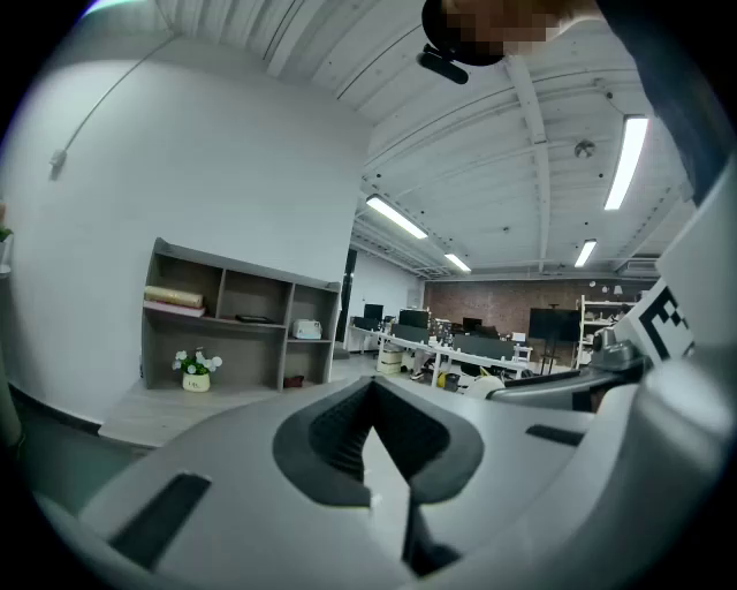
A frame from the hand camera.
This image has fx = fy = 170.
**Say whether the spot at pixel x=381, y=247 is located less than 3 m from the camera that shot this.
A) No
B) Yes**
A

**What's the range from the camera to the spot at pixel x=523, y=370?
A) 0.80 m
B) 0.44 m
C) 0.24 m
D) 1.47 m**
D

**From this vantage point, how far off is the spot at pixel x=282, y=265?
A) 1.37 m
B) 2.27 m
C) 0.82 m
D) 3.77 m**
C

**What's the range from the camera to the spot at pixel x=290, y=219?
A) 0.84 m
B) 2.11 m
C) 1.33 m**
A

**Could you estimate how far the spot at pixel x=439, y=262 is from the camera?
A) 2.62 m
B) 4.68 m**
B

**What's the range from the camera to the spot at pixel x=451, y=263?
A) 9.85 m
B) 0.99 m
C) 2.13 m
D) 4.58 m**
D

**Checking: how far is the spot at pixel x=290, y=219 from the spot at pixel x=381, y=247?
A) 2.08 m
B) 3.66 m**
B

